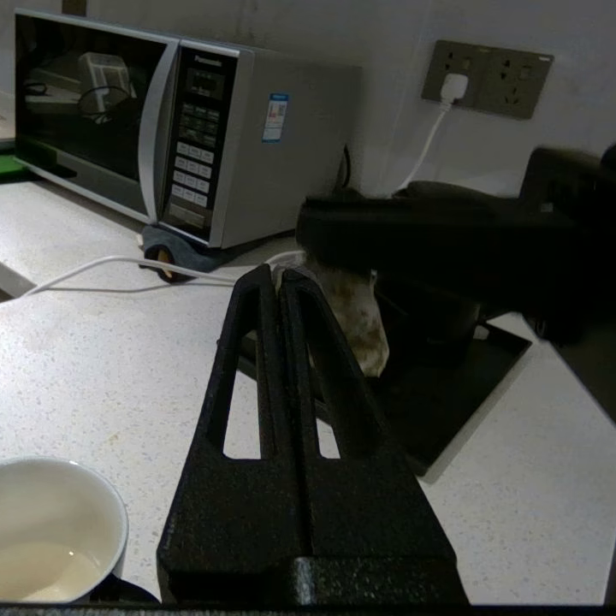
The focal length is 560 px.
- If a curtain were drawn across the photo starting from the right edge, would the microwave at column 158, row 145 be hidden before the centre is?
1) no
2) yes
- 1
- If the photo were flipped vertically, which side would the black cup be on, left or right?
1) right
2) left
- 2
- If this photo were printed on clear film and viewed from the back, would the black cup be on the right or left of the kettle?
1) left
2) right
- 2
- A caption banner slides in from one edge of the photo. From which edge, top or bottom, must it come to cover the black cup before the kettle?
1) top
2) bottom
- 2
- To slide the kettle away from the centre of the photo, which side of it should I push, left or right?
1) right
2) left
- 2
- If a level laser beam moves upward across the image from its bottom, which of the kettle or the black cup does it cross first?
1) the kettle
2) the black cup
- 2
